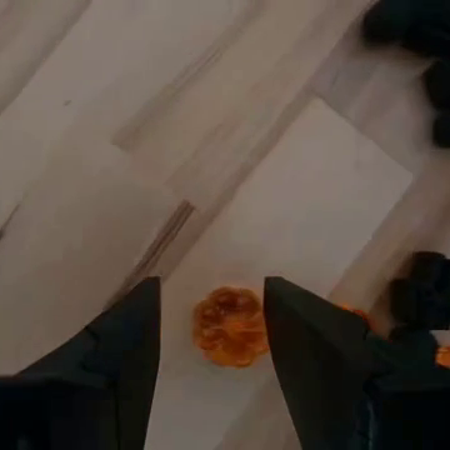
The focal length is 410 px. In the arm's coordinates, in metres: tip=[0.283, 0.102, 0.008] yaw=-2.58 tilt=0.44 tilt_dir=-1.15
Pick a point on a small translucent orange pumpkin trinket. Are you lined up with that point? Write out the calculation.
Small translucent orange pumpkin trinket: pixel (230, 338)
Going straight down, the gripper lands at: (216, 295)
Offset right in the image ≈ 0.003 m
Offset up in the image ≈ -0.012 m
Image right, in the arm's axes = (cos(yaw), sin(yaw)) = (cos(-2.58), sin(-2.58)) = (-0.846, -0.533)
Image up, in the arm's axes = (-sin(yaw), cos(yaw)) = (0.533, -0.846)
Move = offset right × image right + offset up × image up = 0.003 × (-0.846, -0.533) + (-0.012) × (0.533, -0.846) = (-0.009, 0.009) m
Target = tip + move = (0.283, 0.102) + (-0.009, 0.009) = (0.274, 0.111) m
Length of the move = √((-0.009)² + 0.009²) = 0.013 m
Lined up (within 0.02 m)? 0.013 < 0.02, so yes
